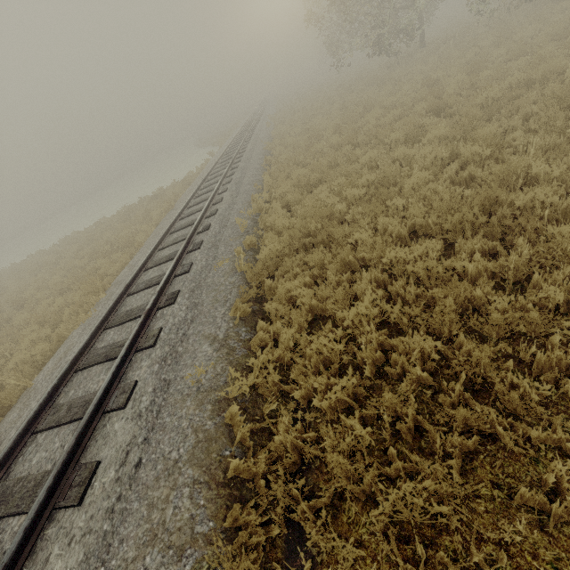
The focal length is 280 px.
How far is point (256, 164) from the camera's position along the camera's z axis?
14.5 meters

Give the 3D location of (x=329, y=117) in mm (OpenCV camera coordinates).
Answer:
(2514, -9384, 15930)

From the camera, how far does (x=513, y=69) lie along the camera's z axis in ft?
32.8

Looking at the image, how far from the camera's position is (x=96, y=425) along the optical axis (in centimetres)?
429

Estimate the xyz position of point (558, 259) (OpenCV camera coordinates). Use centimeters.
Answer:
(355, -33, 370)

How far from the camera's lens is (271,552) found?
2867mm

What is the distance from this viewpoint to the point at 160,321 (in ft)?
19.7

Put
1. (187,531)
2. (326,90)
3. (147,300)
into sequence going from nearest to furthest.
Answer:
(187,531), (147,300), (326,90)

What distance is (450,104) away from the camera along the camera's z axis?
9516 millimetres

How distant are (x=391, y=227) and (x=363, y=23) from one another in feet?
66.2

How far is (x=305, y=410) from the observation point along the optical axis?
3922 mm

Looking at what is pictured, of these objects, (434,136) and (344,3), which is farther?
(344,3)

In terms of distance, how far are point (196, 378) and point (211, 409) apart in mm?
643

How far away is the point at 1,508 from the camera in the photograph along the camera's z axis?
381 cm

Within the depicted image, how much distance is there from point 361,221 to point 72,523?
21.2 ft

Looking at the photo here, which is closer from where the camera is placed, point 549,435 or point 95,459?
point 549,435

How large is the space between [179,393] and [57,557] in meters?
2.00

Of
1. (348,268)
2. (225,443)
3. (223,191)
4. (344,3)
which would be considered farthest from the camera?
(344,3)

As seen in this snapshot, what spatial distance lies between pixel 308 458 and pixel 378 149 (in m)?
9.36

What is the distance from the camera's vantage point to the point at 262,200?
9.70 meters

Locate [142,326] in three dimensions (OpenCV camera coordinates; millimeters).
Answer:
(-2934, 855, 5887)

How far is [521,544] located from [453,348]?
6.32ft

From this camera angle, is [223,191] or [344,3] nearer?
[223,191]
